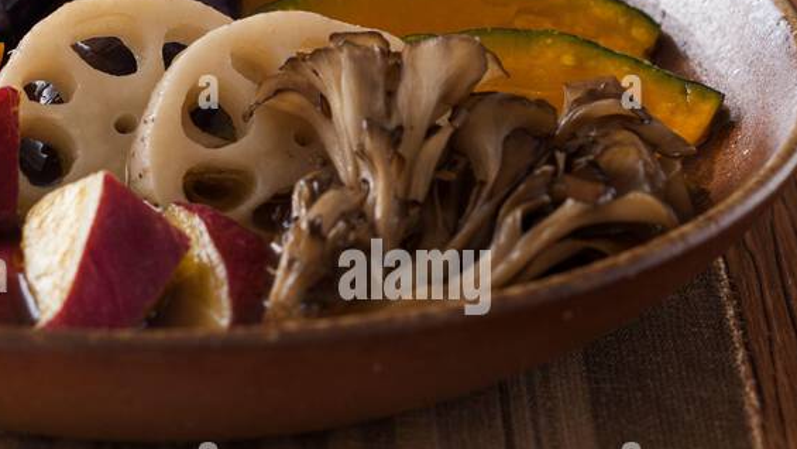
The true length of the maitake mushroom, not its pixel size, is 7 cm.
Seen from the camera, the maitake mushroom lies at a depth of 53 cm.
The Euclidean distance from the kabocha pumpkin slice at pixel (474, 2) to the maitake mushroom at pixel (461, 164) measures 6 cm.
